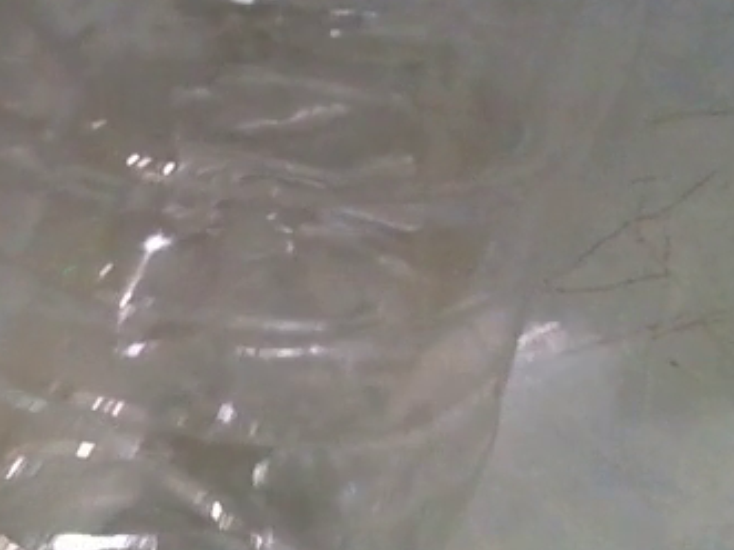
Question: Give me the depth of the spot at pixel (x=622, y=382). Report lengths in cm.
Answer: Around 11.7 cm.

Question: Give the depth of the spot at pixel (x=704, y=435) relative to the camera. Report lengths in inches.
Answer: Its depth is about 4.7 in.

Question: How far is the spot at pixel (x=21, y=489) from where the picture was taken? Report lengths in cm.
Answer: The camera is 13.2 cm from the spot at pixel (x=21, y=489).

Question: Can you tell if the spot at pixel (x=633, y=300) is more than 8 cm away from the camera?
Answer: Yes

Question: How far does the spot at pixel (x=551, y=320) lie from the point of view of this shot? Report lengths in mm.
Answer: Approximately 114 mm.

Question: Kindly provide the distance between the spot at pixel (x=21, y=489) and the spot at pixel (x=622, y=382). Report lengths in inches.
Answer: Around 3.6 in, point to point.

